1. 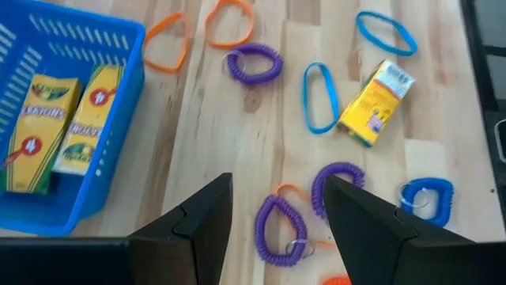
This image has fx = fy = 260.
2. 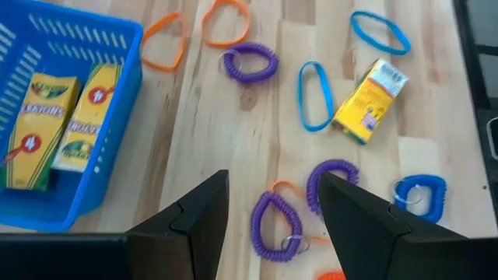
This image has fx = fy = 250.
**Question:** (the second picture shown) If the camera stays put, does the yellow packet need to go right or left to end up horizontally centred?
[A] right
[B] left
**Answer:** [A] right

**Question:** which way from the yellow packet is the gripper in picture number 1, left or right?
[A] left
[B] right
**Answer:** [B] right

